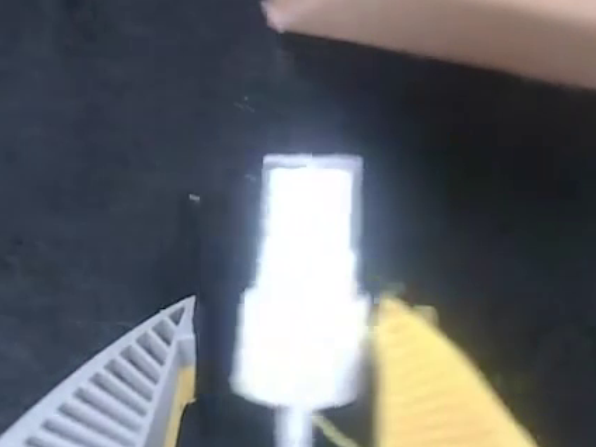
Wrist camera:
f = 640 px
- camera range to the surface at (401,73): 12.9 cm
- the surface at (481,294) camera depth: 13.7 cm
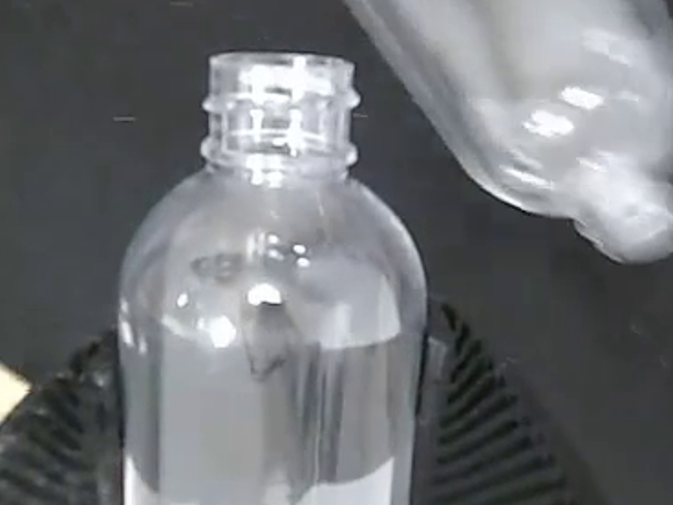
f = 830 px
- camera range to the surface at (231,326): 11.3 cm
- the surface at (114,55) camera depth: 17.1 cm
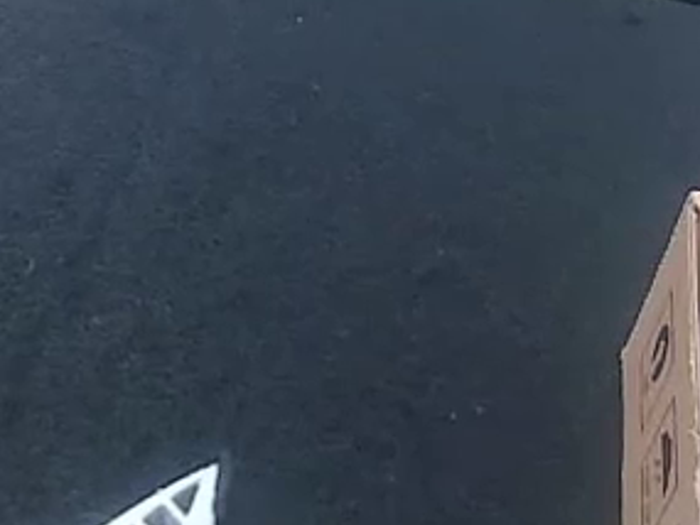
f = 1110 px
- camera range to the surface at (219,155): 32.9 cm
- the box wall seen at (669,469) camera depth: 21.4 cm
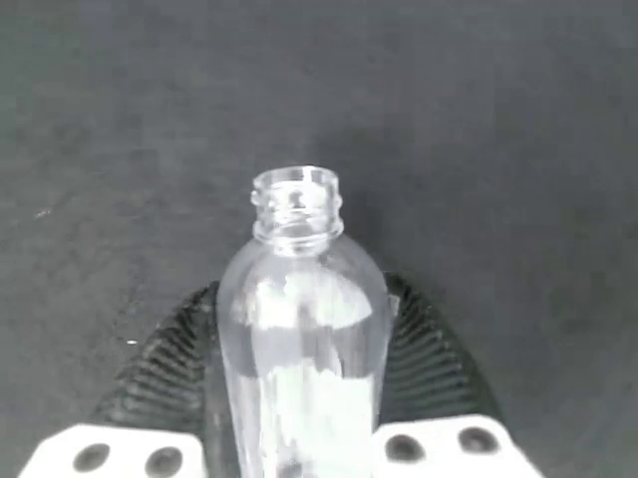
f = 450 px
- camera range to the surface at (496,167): 11.9 cm
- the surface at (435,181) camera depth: 12.1 cm
